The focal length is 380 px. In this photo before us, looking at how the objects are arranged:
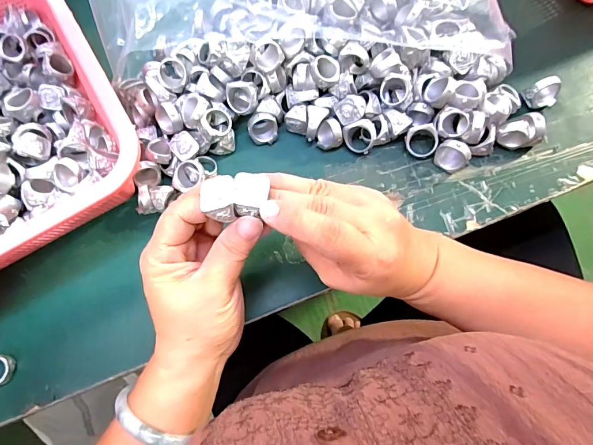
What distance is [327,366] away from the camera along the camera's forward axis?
1.106 feet

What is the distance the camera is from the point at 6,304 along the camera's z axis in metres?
0.30

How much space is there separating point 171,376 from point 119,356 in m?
0.10

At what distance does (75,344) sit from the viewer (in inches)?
11.40

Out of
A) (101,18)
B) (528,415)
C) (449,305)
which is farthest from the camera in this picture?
(101,18)

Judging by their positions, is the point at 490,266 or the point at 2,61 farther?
the point at 2,61

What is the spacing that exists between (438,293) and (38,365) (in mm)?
308

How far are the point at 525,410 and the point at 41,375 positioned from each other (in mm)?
322

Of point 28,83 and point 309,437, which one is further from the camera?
point 28,83

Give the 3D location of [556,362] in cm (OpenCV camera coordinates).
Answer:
(13.0, 7.0, 20.1)

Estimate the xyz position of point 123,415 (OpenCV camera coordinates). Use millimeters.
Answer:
(-108, 120, 227)

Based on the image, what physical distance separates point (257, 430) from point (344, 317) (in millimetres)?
639

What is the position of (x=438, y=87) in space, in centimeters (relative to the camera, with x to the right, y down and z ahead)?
(11.9, -11.4, 33.0)

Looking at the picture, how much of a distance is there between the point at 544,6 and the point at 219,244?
40.2 cm

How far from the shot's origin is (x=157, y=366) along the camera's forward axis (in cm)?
22.7

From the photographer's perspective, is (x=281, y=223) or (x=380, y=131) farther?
(x=380, y=131)

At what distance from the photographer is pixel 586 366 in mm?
201

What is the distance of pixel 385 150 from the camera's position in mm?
347

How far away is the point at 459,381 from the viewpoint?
0.660 feet

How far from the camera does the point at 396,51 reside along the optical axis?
1.057 feet

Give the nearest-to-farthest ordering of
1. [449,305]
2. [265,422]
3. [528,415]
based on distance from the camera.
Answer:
[528,415] → [265,422] → [449,305]

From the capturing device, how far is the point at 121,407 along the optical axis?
0.23 meters

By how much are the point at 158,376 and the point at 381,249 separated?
0.15 m
